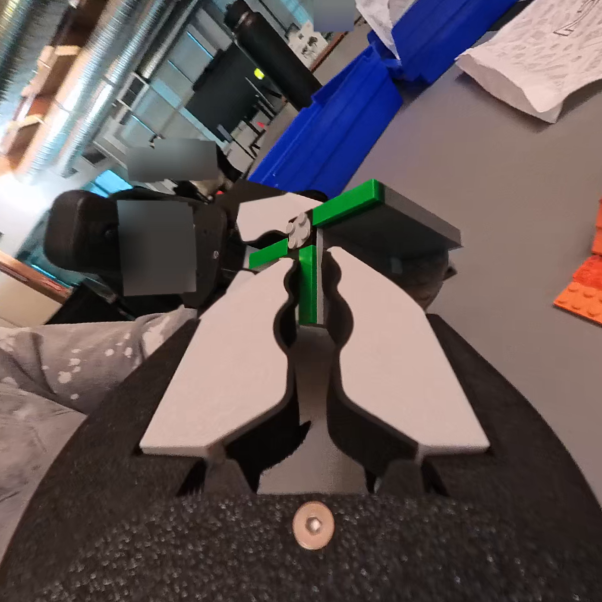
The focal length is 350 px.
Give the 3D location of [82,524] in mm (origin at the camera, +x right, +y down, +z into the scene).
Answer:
(-33, 34, 56)

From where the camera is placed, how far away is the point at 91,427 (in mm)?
70

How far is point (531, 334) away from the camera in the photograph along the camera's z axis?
18.2cm

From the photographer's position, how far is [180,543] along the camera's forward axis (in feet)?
0.165

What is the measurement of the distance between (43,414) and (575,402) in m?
0.459

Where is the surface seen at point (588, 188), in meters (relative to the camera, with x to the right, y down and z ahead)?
(0.178, -0.070, 0.204)

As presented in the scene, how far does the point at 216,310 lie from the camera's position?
99 mm

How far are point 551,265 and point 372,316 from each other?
6.39 inches

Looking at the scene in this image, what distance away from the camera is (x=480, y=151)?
0.312m

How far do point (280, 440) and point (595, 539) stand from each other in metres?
0.053

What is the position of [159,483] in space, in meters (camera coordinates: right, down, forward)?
(-0.023, 0.030, 0.061)

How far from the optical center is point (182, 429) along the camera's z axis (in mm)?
69

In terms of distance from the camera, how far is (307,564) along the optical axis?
48 mm

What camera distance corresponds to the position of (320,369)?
0.308m

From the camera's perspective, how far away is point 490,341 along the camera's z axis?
0.198 metres

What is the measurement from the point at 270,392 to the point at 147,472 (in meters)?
0.026

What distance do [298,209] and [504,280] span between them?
0.138 metres

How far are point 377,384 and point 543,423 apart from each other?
32mm
